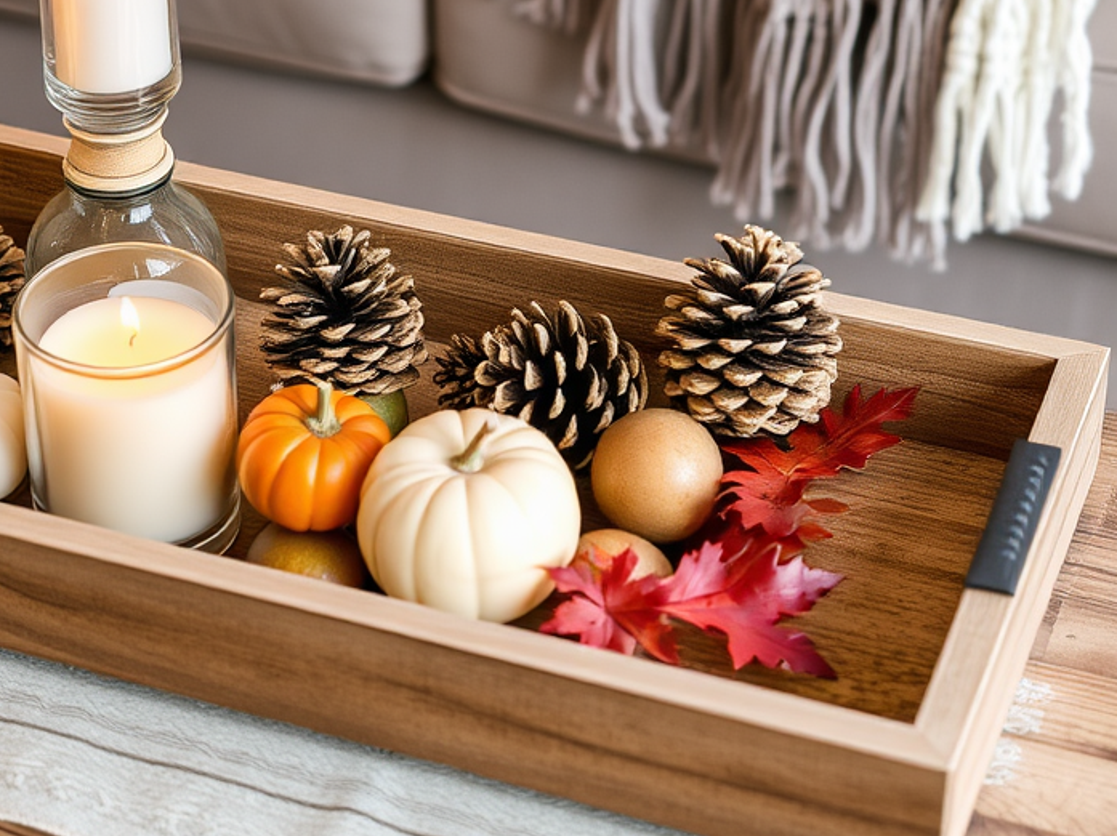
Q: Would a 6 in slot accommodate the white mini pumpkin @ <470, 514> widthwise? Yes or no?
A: yes
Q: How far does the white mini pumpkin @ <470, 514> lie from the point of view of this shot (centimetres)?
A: 133.3 cm
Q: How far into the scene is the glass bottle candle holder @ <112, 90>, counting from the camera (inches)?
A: 53.1 in
